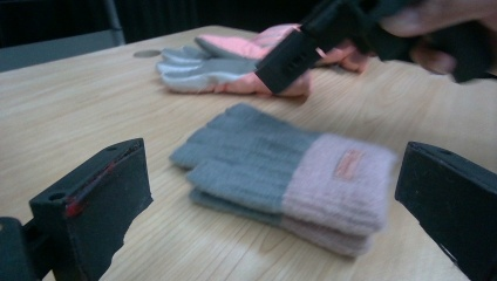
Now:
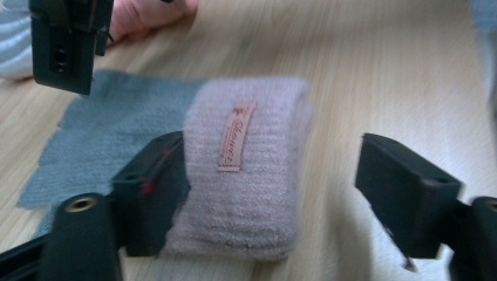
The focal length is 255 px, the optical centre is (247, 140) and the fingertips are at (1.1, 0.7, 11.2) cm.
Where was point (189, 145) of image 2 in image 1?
[313, 159]
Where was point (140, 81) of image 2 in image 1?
[271, 118]
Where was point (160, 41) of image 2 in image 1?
[279, 104]
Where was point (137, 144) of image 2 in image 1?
[270, 150]
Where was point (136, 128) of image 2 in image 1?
[274, 140]
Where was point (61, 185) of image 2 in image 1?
[205, 156]
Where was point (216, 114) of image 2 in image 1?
[334, 149]
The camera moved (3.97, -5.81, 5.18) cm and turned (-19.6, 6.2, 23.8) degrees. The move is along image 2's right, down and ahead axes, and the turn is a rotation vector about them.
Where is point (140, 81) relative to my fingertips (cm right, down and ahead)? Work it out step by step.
In image 1: (271, 118)
Lens distortion: small
Corrected for the turn = (271, 118) rotated by (19.6, -6.2, -23.8) degrees = (214, 23)
Disparity in x = 214 − 140 = 74 px
Pixels from centre = 214 − 247 = -33 px
Depth = (focal length × move right − pixels from centre × move ahead) / disparity = (255 × 3.97 − (-33) × 5.18) / 74 = (1012.35 − (-170.94)) / 74 = 1183.29 / 74 = 16.0 cm
Right of the camera = (x − centre x) × depth / focal length = (140 − 247) × 16.0 / 255 = -6.7 cm
Down from the camera = (y − centre y) × depth / focal length = (81 − 140) × 16.0 / 255 = -3.7 cm
Offset = (right, down, depth) − fingertips = (-6.7, -3.7, 16.0) − (1.1, 0.7, 11.2) = (-7.8, -4.4, 4.8) cm
Between the fingers? no
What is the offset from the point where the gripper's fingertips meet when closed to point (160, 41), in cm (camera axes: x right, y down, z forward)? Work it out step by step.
In image 1: (279, 104)
Lens distortion: small
Corrected for the turn = (279, 104) rotated by (19.6, -6.2, -23.8) degrees = (215, 4)
Disparity in x = 215 − 160 = 55 px
Pixels from centre = 215 − 247 = -32 px
Depth = (focal length × move right − pixels from centre × move ahead) / disparity = (255 × 3.97 − (-32) × 5.18) / 55 = (1012.35 − (-165.76)) / 55 = 1178.11 / 55 = 21.4 cm
Right of the camera = (x − centre x) × depth / focal length = (160 − 247) × 21.4 / 255 = -7.3 cm
Down from the camera = (y − centre y) × depth / focal length = (41 − 140) × 21.4 / 255 = -8.3 cm
Offset = (right, down, depth) − fingertips = (-7.3, -8.3, 21.4) − (1.1, 0.7, 11.2) = (-8.4, -9.0, 10.2) cm
Between the fingers? no
